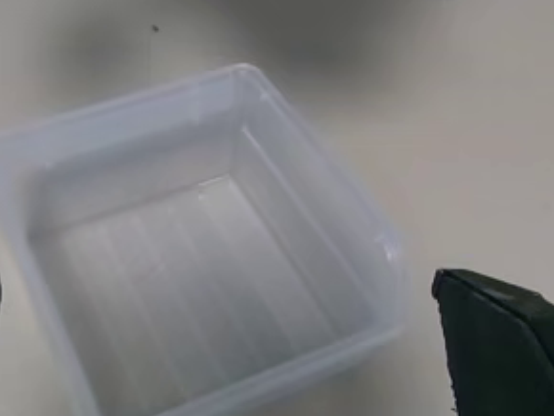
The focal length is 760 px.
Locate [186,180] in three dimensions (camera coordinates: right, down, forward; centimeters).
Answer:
(-3.7, -1.1, 30.2)

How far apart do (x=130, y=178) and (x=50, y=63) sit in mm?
96

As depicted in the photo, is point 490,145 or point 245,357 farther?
point 490,145

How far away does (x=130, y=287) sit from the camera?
0.260 metres

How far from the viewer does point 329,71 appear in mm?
365

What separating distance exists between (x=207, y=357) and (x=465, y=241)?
0.114 metres

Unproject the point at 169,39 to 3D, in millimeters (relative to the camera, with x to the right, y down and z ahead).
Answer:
(-54, -84, 371)

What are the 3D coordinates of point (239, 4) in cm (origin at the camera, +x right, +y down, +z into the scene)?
(-2.1, -10.6, 39.9)

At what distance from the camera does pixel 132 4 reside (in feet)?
1.279

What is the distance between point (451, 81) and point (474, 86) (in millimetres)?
11

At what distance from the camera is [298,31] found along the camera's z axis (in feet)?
1.271

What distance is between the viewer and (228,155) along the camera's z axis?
31.0cm

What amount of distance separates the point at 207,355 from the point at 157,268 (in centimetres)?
4.1

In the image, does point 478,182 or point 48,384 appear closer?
point 48,384

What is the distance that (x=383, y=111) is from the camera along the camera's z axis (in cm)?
34.8

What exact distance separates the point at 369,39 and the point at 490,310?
0.966 ft

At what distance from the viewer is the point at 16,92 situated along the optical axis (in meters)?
0.330

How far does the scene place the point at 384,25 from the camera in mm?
399

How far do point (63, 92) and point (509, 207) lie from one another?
0.196m

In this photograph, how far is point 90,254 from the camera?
0.268 m
